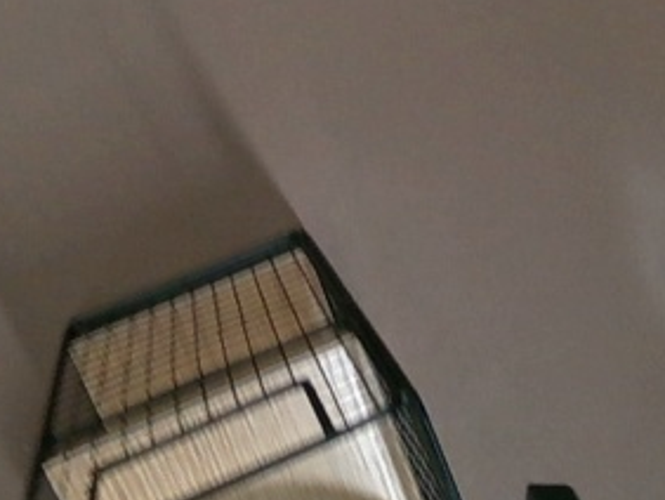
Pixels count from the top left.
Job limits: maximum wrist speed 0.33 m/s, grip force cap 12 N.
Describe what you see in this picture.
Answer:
A dark wire basket or rack holding cream-coloured, paper-like contents sits at the lower left against a plain greyish-brown surface, with a small dark object at the bottom edge on the right.
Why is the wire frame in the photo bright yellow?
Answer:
The wire frame isn't bright yellow; it is dark, close to black.
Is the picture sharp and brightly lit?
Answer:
No, it is rather dim and somewhat blurry.
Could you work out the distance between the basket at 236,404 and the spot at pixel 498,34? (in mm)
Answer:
Roughly 292 mm in a straight line.
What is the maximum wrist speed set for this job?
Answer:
The maximum wrist speed is 0.33 m/s.
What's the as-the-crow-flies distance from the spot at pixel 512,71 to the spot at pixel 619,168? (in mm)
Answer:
Best guess: 99 mm.
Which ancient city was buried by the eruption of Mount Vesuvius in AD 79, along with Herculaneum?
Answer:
Pompeii
